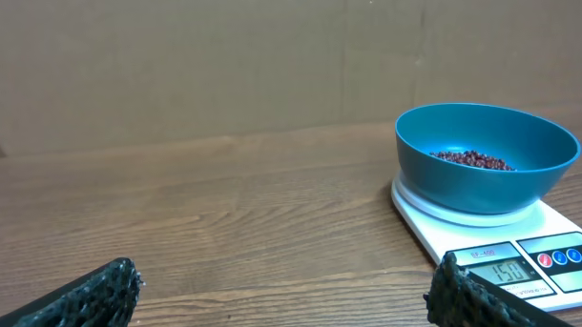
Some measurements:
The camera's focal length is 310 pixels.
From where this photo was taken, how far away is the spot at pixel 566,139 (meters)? 0.305 meters.
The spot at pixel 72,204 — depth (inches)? 17.1 inches.
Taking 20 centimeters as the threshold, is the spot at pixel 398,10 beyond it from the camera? Yes.
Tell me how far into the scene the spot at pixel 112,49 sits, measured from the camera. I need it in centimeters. 52.2 centimeters.
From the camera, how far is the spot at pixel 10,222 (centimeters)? 40.7 centimeters.
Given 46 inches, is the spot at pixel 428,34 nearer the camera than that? Yes.
